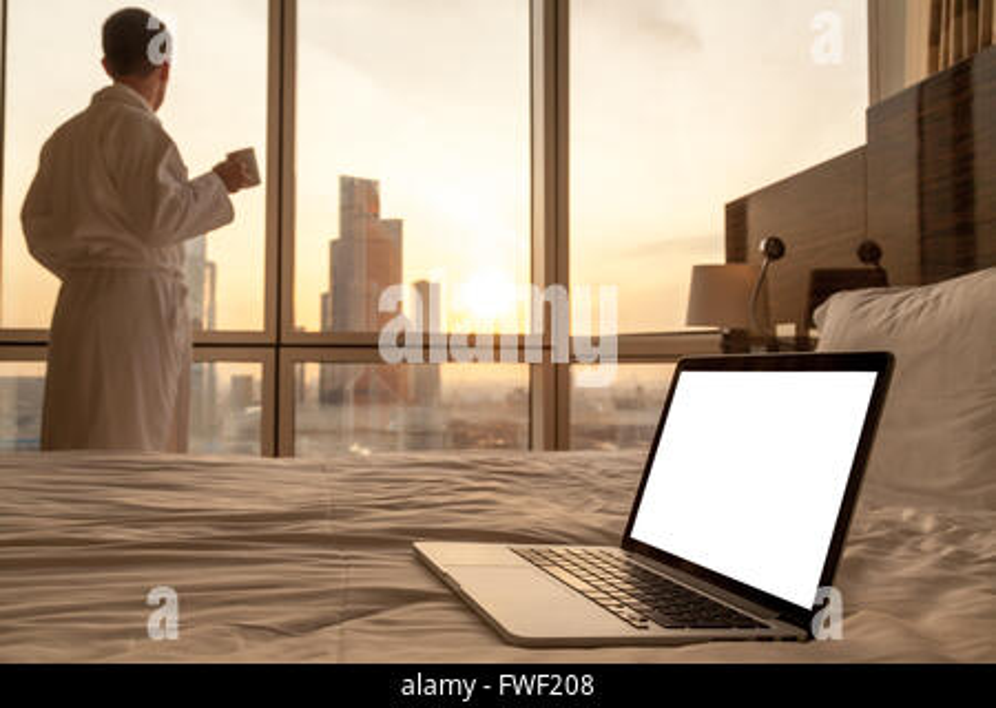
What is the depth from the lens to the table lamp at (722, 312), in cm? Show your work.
Opposite edges: (726, 263), (726, 352)
Real size across the view ≈ 29.6 cm
Apparent size = 352 - 263 = 89 px
Focal length ≈ 950 px
Distance = focal length * real size / apparent size = 950 * 29.6 / 89 = 316.0 cm
